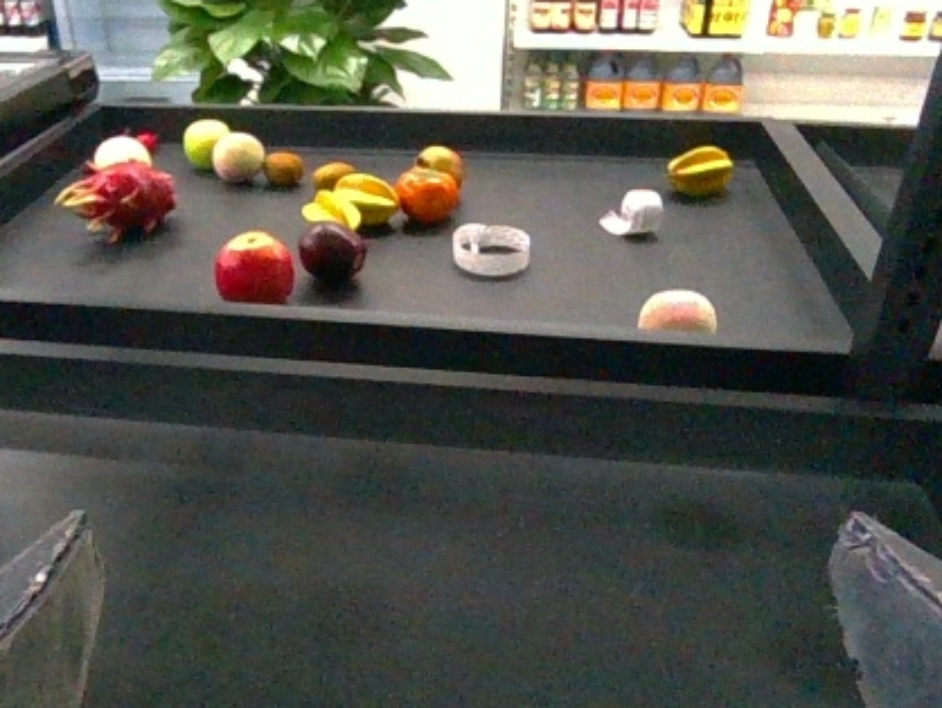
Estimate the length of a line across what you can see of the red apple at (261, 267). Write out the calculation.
Physical size ~ 9.1 cm
Opposite edges: (215, 267), (291, 267)
Size in the image = 291 - 215 = 76 px
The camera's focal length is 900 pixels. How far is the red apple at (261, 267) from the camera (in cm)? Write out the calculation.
Distance = focal length * physical size / size in the image = 900 * 9.1 / 76 = 107.8 cm
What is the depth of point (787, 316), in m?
1.03
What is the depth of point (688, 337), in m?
0.87
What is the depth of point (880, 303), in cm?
74.3
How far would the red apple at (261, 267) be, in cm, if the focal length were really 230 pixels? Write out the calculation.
Distance = focal length * physical size / size in the image = 230 * 9.1 / 76 = 27.5 cm
